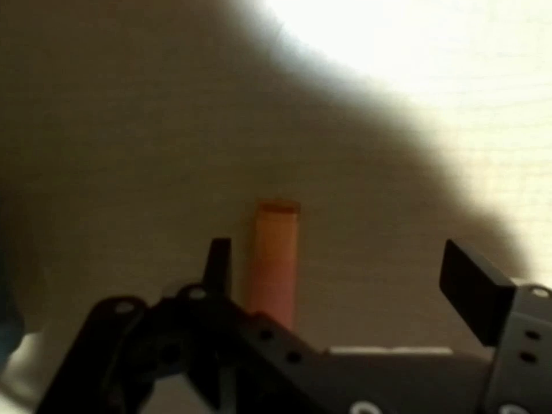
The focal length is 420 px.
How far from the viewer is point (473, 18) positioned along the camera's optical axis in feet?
0.590

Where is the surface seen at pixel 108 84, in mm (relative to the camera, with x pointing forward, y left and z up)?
(165, 66, 49)

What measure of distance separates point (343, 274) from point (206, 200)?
70 millimetres

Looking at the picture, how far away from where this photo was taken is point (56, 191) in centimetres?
16.8

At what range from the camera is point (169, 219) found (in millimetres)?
176

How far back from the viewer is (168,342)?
112mm

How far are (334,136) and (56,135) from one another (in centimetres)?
11.3

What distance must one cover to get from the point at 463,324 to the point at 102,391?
6.88 inches

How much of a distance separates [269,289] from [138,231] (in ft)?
0.199

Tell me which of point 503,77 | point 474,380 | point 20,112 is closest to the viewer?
point 474,380

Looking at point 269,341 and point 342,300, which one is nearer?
point 269,341

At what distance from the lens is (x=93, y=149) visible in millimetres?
168

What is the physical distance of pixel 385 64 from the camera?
0.585 ft

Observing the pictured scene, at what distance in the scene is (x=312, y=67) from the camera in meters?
0.174

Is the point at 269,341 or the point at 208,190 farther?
the point at 208,190

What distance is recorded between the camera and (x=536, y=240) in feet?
0.660

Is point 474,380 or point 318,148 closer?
point 474,380

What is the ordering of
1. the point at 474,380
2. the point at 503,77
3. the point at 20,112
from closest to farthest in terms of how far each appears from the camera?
the point at 474,380 < the point at 20,112 < the point at 503,77

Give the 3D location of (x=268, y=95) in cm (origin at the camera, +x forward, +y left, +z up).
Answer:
(17.4, 0.3, 4.6)

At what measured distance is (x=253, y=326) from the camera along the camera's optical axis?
0.312 feet

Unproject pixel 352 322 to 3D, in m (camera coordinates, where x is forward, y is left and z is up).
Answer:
(0.196, -0.035, -0.053)

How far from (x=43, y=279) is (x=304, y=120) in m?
0.128

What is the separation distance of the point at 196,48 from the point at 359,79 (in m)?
0.068
